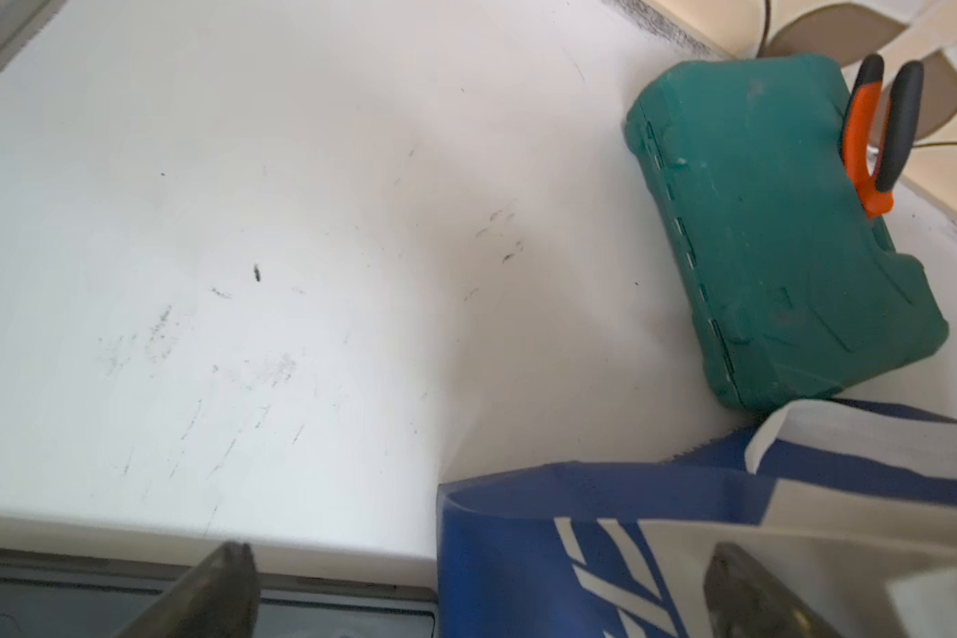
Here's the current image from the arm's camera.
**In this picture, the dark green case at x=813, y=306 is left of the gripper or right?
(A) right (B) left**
A

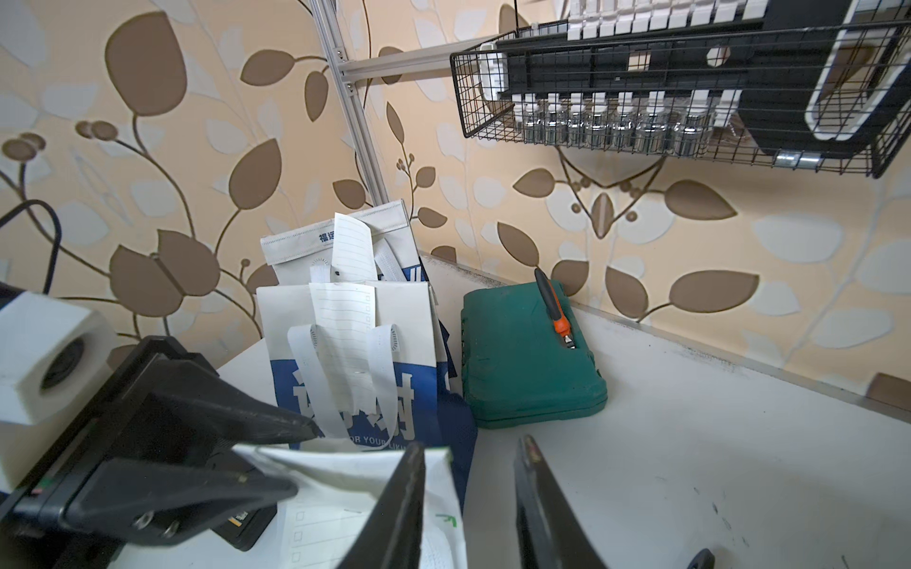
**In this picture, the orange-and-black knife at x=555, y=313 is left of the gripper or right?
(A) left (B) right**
B

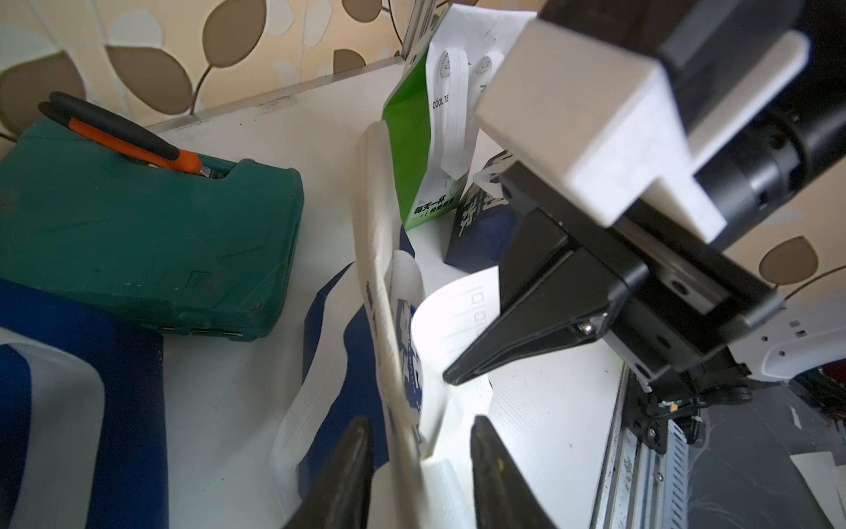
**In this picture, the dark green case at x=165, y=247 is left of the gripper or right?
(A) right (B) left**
B

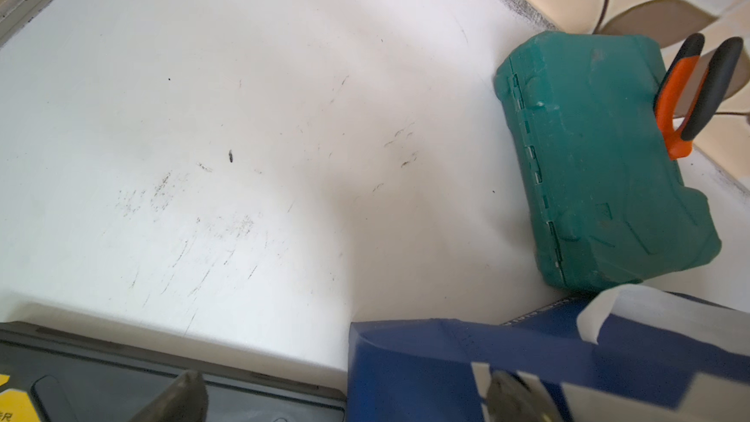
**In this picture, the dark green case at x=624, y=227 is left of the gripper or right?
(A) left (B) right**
B

